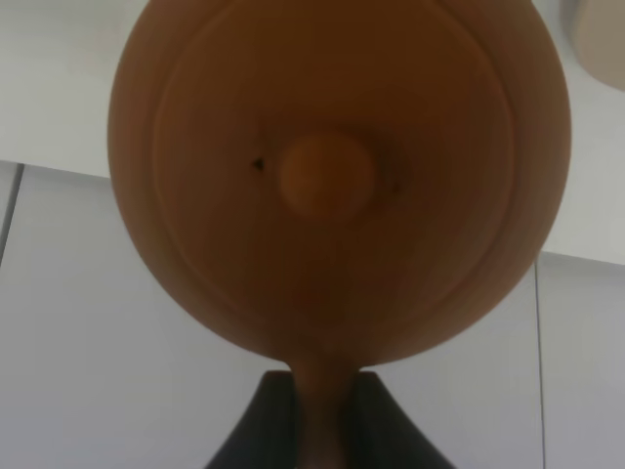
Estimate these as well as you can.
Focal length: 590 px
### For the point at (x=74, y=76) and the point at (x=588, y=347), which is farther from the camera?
point at (x=588, y=347)

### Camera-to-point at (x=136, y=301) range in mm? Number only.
388

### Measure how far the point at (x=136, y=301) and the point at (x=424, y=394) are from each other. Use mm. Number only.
195

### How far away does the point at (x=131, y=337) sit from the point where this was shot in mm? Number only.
390

